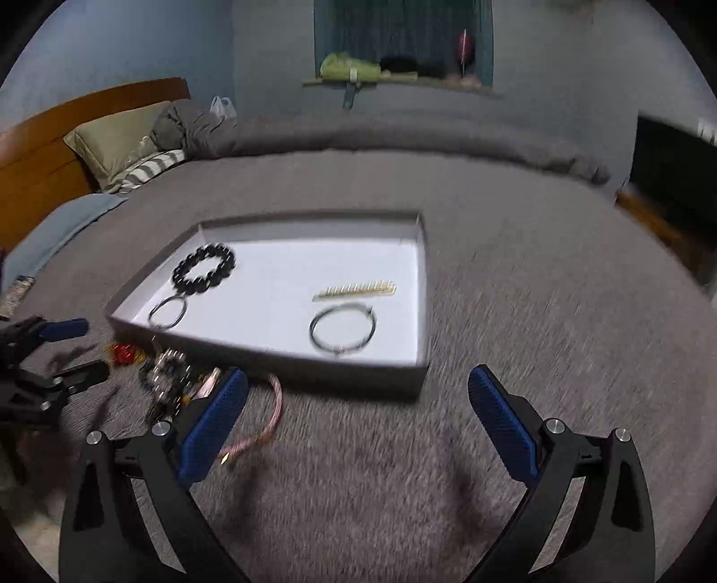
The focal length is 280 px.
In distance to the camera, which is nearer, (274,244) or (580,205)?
(274,244)

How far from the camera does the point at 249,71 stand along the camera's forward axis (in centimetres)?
165.5

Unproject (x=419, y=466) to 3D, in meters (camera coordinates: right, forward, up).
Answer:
(0.034, 0.121, -0.089)

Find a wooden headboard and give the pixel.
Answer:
(45, 148)

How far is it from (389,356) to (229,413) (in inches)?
4.44

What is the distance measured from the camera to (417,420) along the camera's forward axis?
0.455 feet

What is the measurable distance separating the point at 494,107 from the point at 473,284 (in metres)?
2.25

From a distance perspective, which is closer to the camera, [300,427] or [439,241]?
[300,427]

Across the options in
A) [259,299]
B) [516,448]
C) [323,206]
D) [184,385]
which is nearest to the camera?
[516,448]

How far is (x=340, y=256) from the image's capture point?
0.915ft

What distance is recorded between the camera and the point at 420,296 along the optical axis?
0.22 meters

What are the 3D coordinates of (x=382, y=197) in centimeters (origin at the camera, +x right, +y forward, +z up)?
(4.4, 42.0, 15.4)

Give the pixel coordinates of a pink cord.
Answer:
(274, 417)

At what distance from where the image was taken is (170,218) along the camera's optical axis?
43.6cm

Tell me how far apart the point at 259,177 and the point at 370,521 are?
0.65m

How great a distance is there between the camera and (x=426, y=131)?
0.68 metres

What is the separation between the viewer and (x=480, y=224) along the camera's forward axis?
1.105ft

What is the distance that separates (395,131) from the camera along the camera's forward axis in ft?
2.28

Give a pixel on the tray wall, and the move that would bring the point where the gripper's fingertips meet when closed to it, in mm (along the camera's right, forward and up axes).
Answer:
(359,372), offset (1, 9, -4)

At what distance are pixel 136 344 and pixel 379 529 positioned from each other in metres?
0.24
